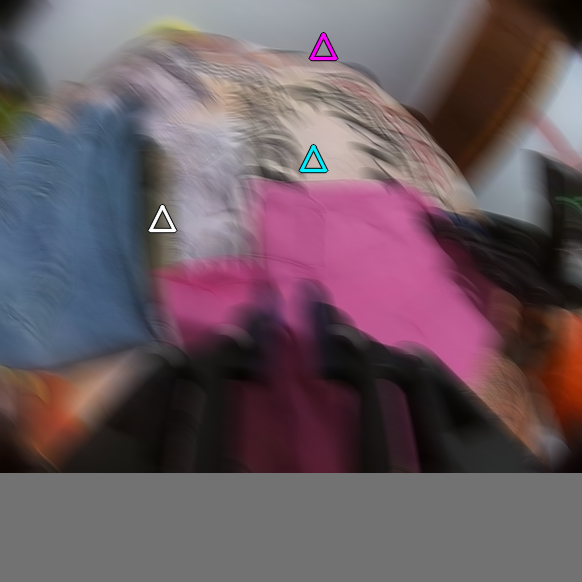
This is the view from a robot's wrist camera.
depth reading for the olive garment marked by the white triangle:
180mm.
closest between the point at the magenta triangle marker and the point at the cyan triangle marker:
The point at the cyan triangle marker.
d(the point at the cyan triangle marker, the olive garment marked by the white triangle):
144mm.
